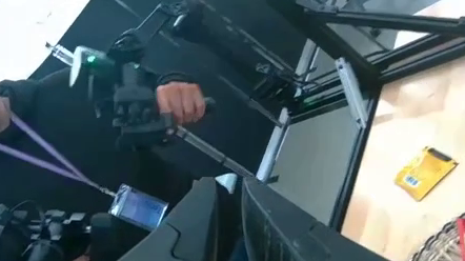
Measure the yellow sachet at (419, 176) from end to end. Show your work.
Actual size ≈ 7.6 cm
Edges: (405, 190), (443, 153)
Size in the image = √((443 - 405)² + (190 - 153)²) = 53 px
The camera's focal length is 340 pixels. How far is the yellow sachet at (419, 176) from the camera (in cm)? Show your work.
Depth = focal length · actual size / size in the image = 340 · 7.6 / 53 = 48.8 cm
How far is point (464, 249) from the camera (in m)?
0.41
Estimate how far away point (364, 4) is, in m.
2.72
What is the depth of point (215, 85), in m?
2.73
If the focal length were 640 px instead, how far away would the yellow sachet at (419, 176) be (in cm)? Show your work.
Depth = focal length · actual size / size in the image = 640 · 7.6 / 53 = 91.8 cm
